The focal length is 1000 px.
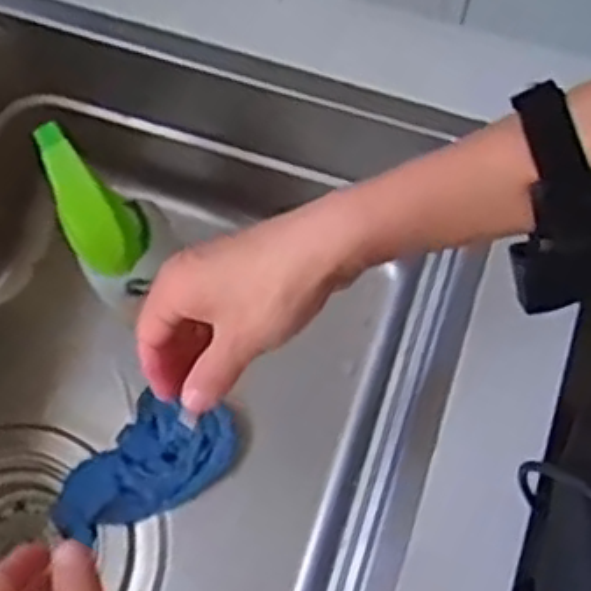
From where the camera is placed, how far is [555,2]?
61.8 centimetres

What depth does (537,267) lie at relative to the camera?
456mm

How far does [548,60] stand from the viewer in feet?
2.042

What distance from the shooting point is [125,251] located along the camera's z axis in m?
0.604

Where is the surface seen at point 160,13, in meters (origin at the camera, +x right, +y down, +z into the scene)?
(-0.094, -0.196, 0.689)

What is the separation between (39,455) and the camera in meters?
0.790

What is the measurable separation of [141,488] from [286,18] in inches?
14.11

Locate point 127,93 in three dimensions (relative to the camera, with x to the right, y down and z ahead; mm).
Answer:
(-119, -143, 708)

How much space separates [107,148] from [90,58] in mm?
115

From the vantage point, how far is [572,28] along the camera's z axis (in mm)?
619

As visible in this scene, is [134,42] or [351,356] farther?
[351,356]

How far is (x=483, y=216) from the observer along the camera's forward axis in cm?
42.3

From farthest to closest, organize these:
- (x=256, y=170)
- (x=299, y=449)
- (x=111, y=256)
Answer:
(x=299, y=449) → (x=256, y=170) → (x=111, y=256)

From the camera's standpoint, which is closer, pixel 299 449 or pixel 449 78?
pixel 449 78

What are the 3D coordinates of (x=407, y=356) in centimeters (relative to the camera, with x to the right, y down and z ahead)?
(6.8, 3.7, 60.4)

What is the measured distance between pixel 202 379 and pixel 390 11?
0.289 meters

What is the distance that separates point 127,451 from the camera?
761mm

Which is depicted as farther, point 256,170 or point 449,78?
point 256,170

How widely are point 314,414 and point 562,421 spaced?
339 millimetres

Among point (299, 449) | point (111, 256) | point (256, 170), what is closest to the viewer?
point (111, 256)

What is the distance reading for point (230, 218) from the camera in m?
0.807

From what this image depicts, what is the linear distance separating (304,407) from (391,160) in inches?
9.67

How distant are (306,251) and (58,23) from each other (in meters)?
0.304
